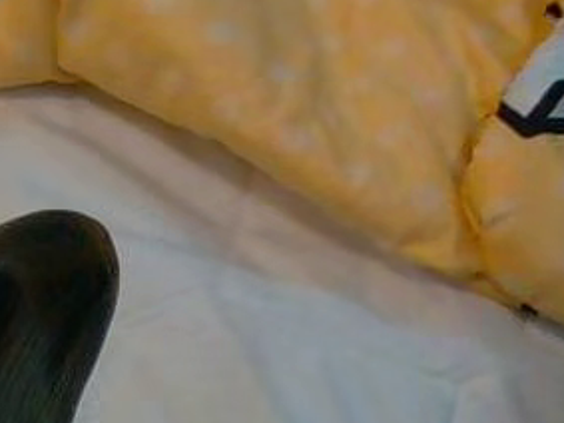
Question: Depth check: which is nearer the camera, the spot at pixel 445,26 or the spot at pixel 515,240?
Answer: the spot at pixel 515,240

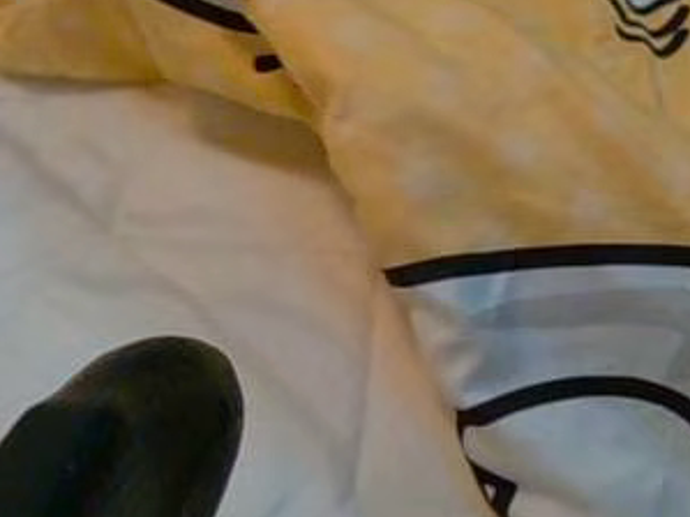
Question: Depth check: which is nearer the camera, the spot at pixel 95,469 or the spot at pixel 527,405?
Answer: the spot at pixel 95,469

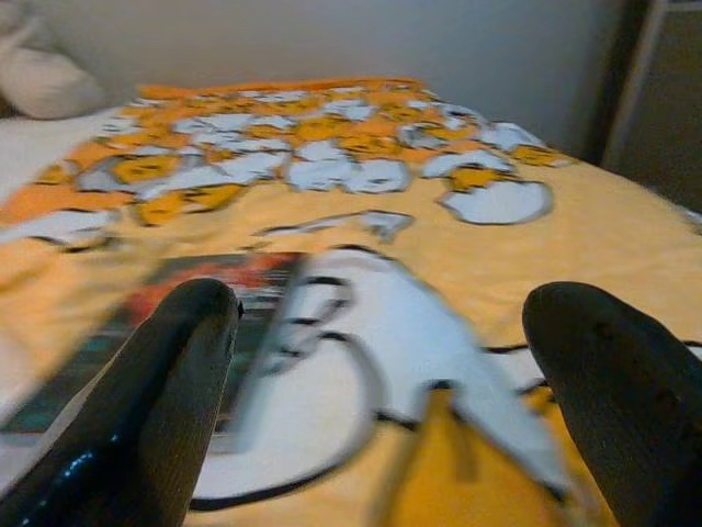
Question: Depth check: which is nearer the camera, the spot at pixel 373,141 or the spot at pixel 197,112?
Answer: the spot at pixel 373,141

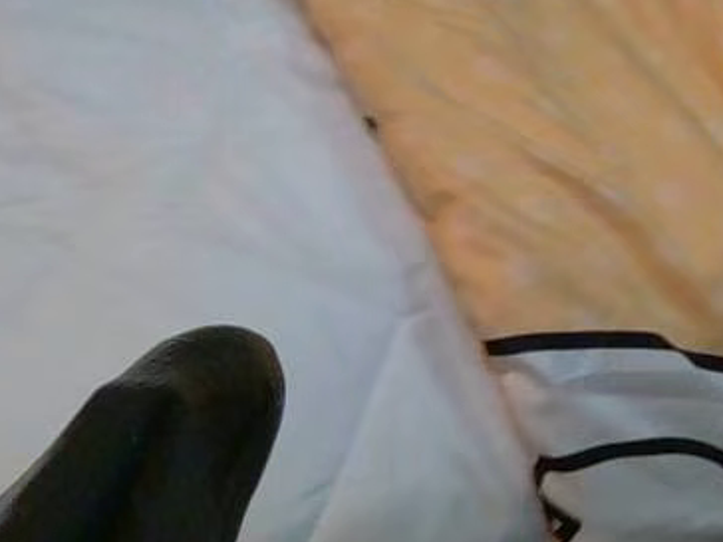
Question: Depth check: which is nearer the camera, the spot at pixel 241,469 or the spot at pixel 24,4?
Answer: the spot at pixel 241,469

